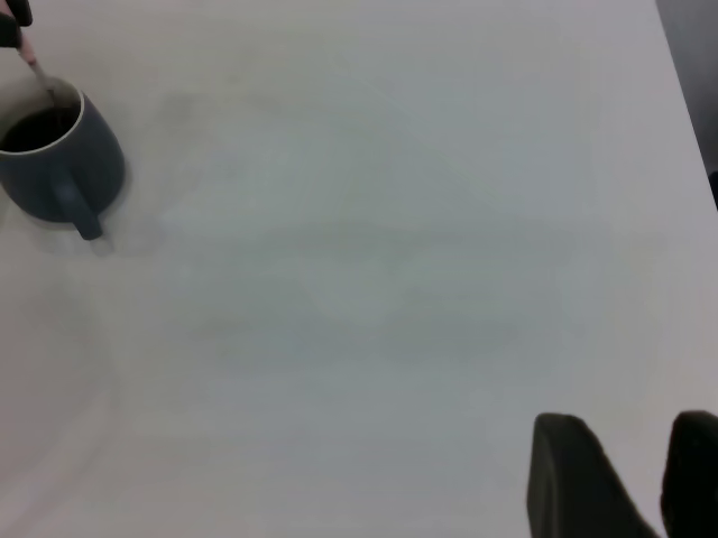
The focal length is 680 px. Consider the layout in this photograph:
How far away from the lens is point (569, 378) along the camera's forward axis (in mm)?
490

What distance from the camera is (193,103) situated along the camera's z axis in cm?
61.5

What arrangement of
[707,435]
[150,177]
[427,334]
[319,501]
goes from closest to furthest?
[707,435] → [319,501] → [427,334] → [150,177]

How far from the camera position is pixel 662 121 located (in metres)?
0.61

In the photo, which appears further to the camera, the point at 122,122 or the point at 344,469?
the point at 122,122

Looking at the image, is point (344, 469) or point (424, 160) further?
point (424, 160)

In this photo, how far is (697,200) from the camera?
56.9 centimetres

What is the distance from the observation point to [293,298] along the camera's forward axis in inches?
20.46

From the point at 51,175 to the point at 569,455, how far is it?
46.9cm

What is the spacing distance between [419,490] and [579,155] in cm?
32.0

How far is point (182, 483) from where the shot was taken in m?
0.45

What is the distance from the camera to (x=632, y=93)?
0.63 meters

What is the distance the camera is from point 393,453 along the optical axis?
1.518ft

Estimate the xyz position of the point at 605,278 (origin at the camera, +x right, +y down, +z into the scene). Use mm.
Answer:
(195, 3, 531)

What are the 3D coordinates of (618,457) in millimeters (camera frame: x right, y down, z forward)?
(179, 123, 463)

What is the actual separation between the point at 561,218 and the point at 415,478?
0.803 feet

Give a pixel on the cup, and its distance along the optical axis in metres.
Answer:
(62, 168), 0.493 metres

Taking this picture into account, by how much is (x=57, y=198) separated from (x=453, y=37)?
0.39m
